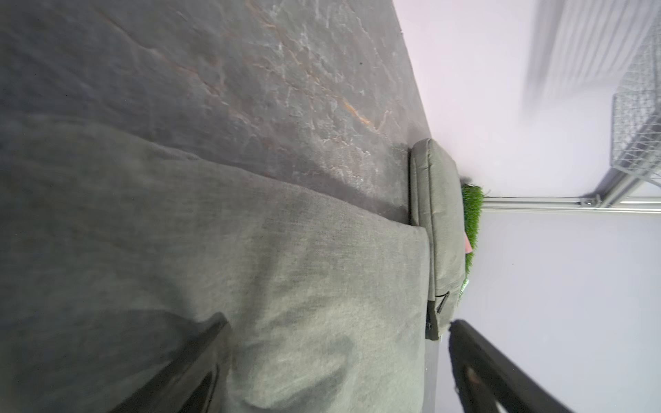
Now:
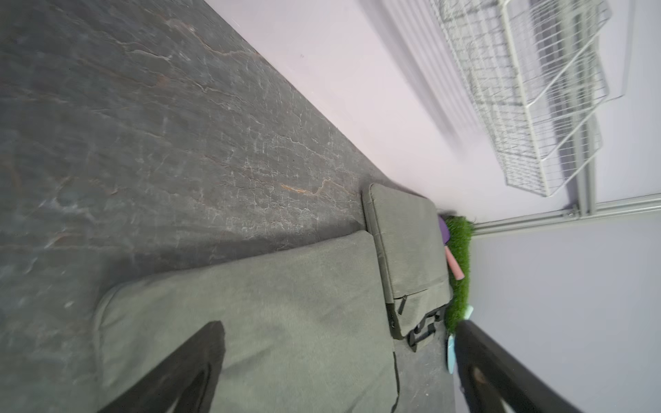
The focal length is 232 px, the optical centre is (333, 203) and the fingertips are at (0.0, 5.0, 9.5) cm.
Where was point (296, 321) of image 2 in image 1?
[372, 335]
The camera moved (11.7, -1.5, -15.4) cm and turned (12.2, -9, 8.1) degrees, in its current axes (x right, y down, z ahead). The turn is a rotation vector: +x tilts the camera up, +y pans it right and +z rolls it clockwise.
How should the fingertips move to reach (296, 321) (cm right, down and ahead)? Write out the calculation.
Same point in image 1: (372, 335)
Lens distortion: small
With the camera's turn undone = (372, 335) rotated by (-12.2, 9, -8.1) degrees = (448, 409)
Parallax in x = 448 - 296 = 152 px
Pixels from centre = 448 - 333 = 115 px
Depth = (focal length * move right - pixels from centre * move ahead) / parallax = (232 * 11.7 - 115 * (-15.4)) / 152 = (2714.4 - (-1771)) / 152 = 4485.4 / 152 = 29.5 cm
Right of the camera: about -4.7 cm
Down from the camera: about 14.1 cm
From the fingertips = (right, down, depth) - fingertips = (-4.7, 14.1, 29.5) - (0.0, 5.0, 9.5) = (-4.7, 9.1, 20.0) cm
Between the fingers? no
